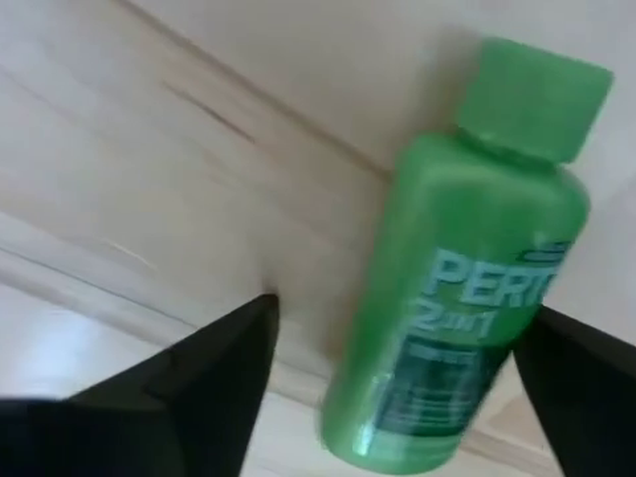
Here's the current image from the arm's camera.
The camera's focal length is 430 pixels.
<question>To line the hand up with the cap, how far left or right, and how far up or down?</question>
<answer>I'd say 2.0 cm right and 5.4 cm up.</answer>
<question>the 3d offset from hand to the bright green travel bottle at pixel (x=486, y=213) in hand frame</question>
<answer>Shift 1.2 cm right, 3.5 cm up and 2.7 cm back.</answer>
